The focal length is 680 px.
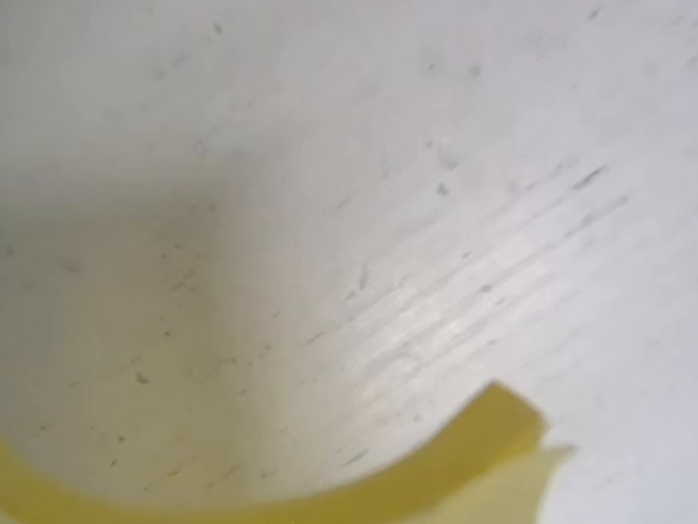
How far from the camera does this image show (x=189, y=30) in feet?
0.322

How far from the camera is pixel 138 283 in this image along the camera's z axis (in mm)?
103

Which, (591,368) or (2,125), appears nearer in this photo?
(2,125)

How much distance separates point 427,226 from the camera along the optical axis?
0.361 feet

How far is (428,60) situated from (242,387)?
5.4 centimetres

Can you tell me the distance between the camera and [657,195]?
0.382 feet

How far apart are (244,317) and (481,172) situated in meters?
0.042

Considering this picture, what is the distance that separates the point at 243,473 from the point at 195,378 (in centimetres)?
1.8

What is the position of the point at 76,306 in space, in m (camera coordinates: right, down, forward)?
(-0.043, 0.006, 0.102)

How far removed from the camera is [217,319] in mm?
106

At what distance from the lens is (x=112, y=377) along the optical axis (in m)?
0.105

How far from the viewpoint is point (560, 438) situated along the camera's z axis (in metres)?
0.122

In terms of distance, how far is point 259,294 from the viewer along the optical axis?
0.351 feet

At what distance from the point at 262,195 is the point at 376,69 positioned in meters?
0.023

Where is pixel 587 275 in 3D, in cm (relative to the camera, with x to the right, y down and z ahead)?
(3.7, 0.3, 11.7)

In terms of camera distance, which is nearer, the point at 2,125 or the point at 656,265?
the point at 2,125

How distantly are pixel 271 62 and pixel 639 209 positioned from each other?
61 millimetres

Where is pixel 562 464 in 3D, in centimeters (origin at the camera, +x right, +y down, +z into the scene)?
(3.7, 3.4, 12.3)

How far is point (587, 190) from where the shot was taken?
0.114 meters

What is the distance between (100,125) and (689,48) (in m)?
0.086
